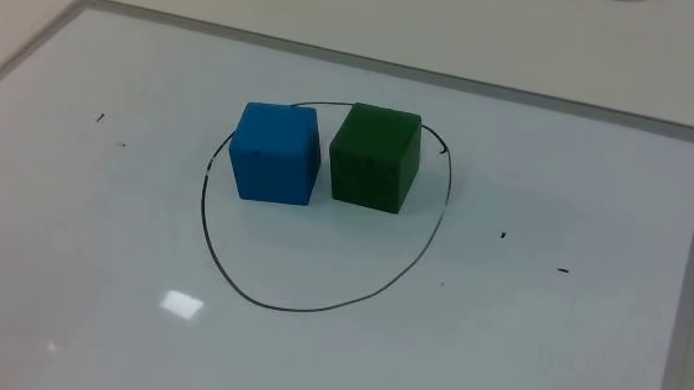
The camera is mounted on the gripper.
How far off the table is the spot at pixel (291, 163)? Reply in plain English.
Its height is 4.5cm.
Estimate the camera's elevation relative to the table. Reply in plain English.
It's 37.8cm up.
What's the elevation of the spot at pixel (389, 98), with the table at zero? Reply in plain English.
Its height is 0.0cm.
